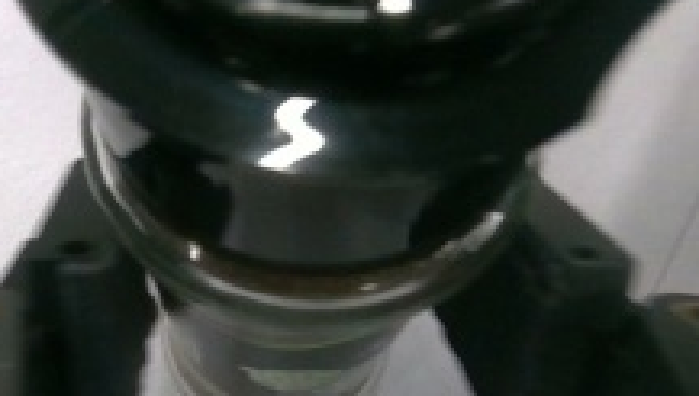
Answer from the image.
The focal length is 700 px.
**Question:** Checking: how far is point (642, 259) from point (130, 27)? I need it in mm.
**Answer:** 139 mm.

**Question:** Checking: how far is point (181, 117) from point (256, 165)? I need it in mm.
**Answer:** 4 mm.

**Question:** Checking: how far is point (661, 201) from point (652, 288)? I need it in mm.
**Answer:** 20 mm.

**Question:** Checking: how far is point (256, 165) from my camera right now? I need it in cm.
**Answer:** 3.0 cm.

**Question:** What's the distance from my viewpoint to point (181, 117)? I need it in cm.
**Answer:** 3.0 cm.

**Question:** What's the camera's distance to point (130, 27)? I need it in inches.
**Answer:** 1.2 in.

